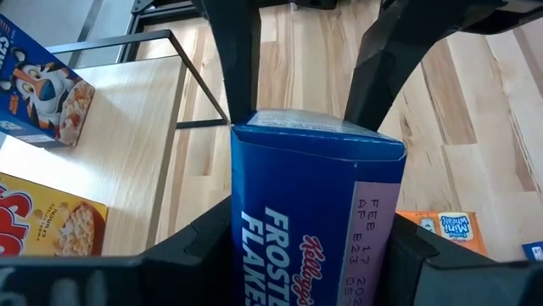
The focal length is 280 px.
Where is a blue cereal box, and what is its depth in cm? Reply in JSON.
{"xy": [317, 168], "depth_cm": 6.3}
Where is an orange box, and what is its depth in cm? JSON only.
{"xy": [453, 224], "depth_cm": 20.4}
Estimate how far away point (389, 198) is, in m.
0.066
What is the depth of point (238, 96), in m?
0.105
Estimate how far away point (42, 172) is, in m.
0.269
